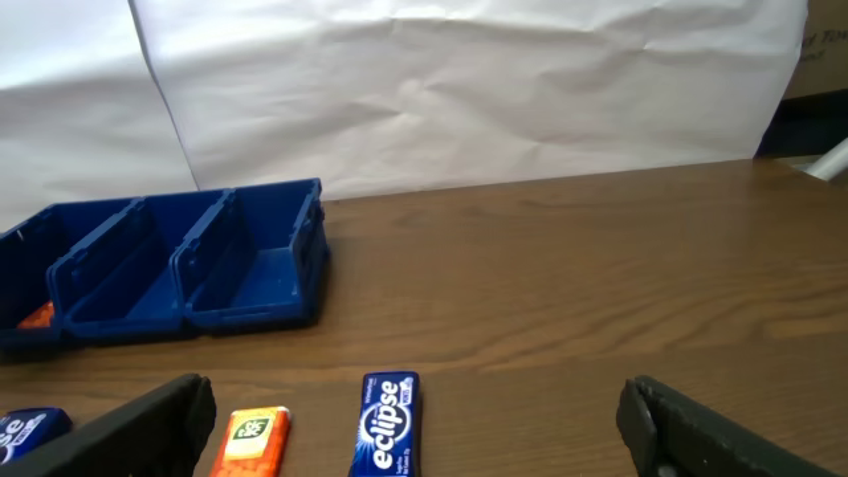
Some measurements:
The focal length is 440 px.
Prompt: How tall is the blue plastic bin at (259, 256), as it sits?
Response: 8.3 cm

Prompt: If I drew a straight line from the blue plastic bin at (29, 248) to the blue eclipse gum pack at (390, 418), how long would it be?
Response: 42.0 cm

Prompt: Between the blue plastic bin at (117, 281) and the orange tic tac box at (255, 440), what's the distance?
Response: 25.0 cm

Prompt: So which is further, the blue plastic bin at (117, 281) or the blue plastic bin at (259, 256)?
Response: the blue plastic bin at (259, 256)

